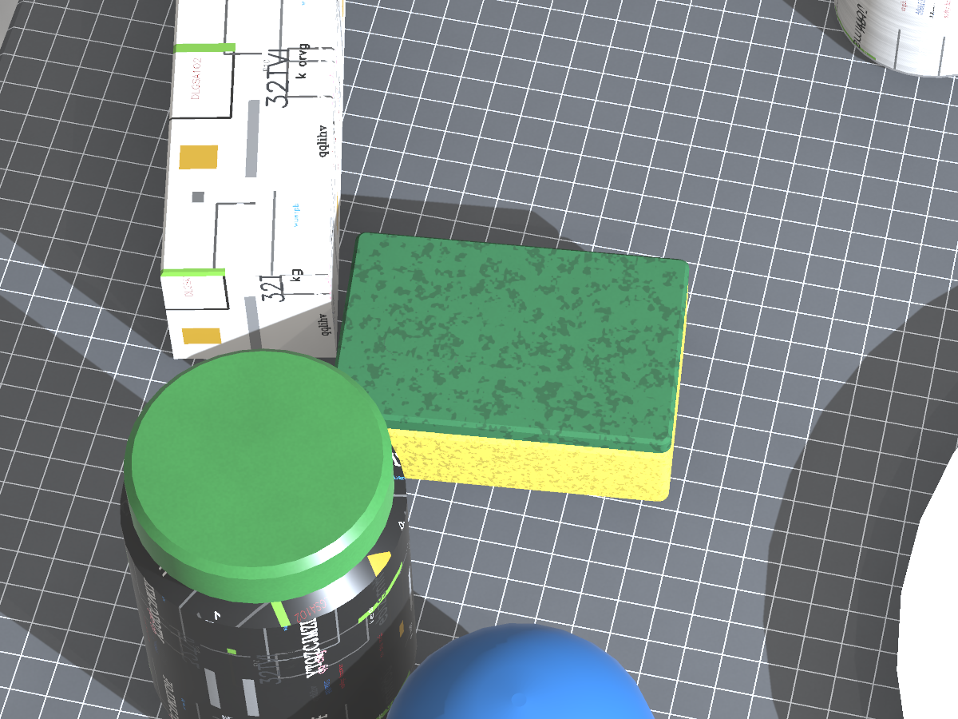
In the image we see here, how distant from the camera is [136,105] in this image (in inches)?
38.94

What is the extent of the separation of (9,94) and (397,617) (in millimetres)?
225

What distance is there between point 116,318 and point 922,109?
227 mm

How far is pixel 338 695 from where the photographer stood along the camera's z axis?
0.85 m

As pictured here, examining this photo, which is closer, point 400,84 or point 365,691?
point 365,691

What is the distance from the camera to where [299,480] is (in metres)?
0.81

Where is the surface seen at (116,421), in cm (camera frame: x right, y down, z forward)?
(-9.4, 1.6, 93.4)

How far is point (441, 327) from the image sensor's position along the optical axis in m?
0.91

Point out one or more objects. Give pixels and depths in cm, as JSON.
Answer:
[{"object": "jar", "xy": [269, 542], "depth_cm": 80.2}]

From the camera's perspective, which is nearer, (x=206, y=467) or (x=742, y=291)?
(x=206, y=467)

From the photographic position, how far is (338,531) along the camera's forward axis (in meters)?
0.80

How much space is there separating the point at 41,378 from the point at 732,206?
0.19 m

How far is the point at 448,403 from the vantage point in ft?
2.95

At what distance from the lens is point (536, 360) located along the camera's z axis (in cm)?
90.5

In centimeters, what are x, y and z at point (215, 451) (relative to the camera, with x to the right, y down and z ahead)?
(-6.0, 2.1, 81.5)

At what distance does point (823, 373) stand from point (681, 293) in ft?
0.16

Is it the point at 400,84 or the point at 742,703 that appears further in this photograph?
the point at 400,84

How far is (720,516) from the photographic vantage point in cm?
91.5
